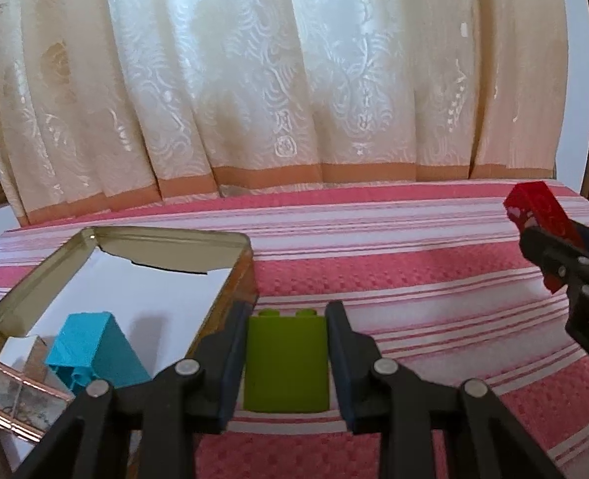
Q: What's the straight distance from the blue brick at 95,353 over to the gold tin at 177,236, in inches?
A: Estimated: 5.9 in.
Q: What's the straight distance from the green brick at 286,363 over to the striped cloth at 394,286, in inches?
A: Estimated: 6.7 in.
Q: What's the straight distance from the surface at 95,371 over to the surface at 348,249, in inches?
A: Estimated: 9.8 in.
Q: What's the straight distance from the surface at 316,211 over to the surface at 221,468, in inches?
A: Estimated: 12.0 in.
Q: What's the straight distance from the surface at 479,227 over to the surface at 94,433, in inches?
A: Estimated: 15.3 in.
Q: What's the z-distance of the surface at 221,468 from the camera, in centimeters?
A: The depth is 12.4 cm.
